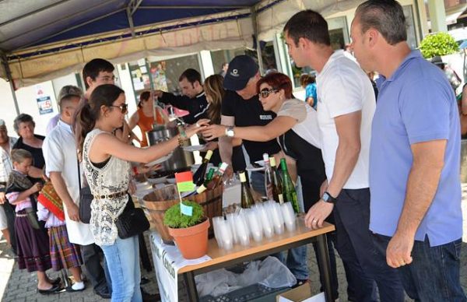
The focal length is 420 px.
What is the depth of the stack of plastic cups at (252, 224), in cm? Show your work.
Endpoints: (250, 208), (259, 241)
Real size ≈ 16.8 cm
Size in the image = sqrt((259 - 250)^2 + (241 - 208)^2) = 34 px
Depth = focal length * real size / size in the image = 420 * 16.8 / 34 = 207.5 cm
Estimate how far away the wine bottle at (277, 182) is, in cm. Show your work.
Endpoints: (274, 157), (278, 202)
Real size ≈ 27.4 cm
Size in the image = sqrt((278 - 274)^2 + (202 - 157)^2) = 45 px
Depth = focal length * real size / size in the image = 420 * 27.4 / 45 = 255.7 cm
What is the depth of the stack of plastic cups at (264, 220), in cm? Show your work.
Endpoints: (258, 203), (272, 236)
Real size ≈ 17.6 cm
Size in the image = sqrt((272 - 258)^2 + (236 - 203)^2) = 36 px
Depth = focal length * real size / size in the image = 420 * 17.6 / 36 = 205.3 cm
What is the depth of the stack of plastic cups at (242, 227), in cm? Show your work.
Endpoints: (237, 211), (245, 245)
Real size ≈ 16.8 cm
Size in the image = sqrt((245 - 237)^2 + (245 - 211)^2) = 35 px
Depth = focal length * real size / size in the image = 420 * 16.8 / 35 = 201.6 cm
